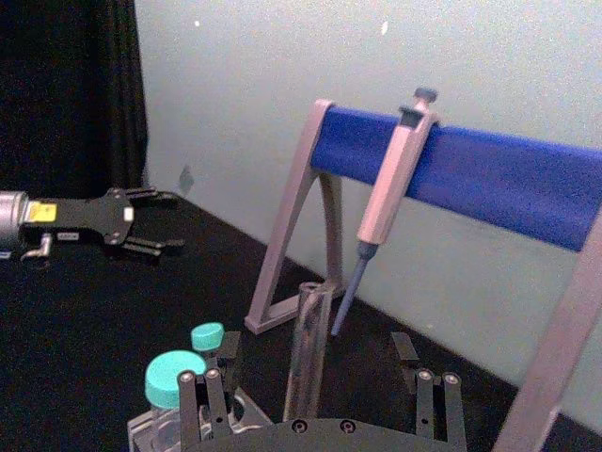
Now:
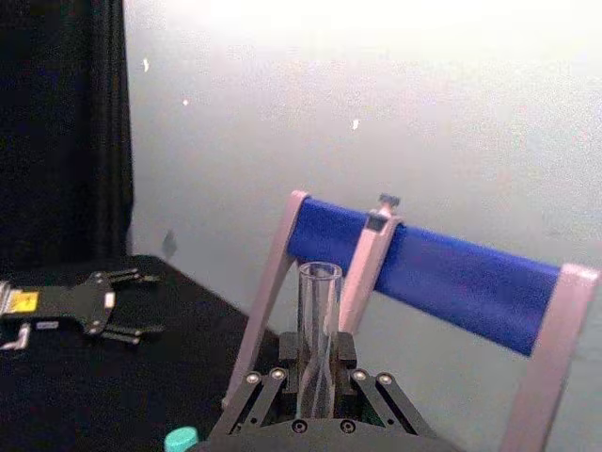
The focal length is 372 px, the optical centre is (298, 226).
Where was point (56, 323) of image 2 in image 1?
[77, 235]
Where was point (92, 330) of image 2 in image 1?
[113, 241]
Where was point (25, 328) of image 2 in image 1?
[47, 237]
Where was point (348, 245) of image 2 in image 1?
[377, 151]
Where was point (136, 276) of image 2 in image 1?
[155, 193]
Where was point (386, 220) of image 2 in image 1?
[421, 116]
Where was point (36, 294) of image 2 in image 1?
[54, 206]
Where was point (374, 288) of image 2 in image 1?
[405, 194]
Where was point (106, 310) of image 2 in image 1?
[126, 223]
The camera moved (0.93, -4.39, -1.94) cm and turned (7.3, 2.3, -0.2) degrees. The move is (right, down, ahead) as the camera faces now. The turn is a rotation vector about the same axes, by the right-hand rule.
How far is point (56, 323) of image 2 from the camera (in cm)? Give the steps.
Same point in image 1: (77, 235)
Lens distortion: small
Without the rotation = (77, 235) rotated by (-7.3, -2.3, 0.2) degrees = (53, 283)
Parallax in y = 283 - 323 = -40 px
Pixels from centre = 283 - 226 = 57 px
Depth = (focal length * move down - pixels from centre * move ahead) / parallax = (372 * (-4.39) - 57 * (-1.94)) / (-40) = (-1633.08 - (-110.58)) / (-40) = -1522.5 / (-40) = 38.1 cm
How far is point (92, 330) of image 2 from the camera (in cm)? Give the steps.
Same point in image 1: (113, 241)
Lens distortion: small
Without the rotation = (113, 241) rotated by (-7.3, -2.3, 0.2) degrees = (91, 289)
Parallax in y = 289 - 330 = -41 px
Pixels from centre = 289 - 226 = 63 px
Depth = (focal length * move down - pixels from centre * move ahead) / parallax = (372 * (-4.39) - 63 * (-1.94)) / (-41) = (-1633.08 - (-122.22)) / (-41) = -1510.86 / (-41) = 36.9 cm
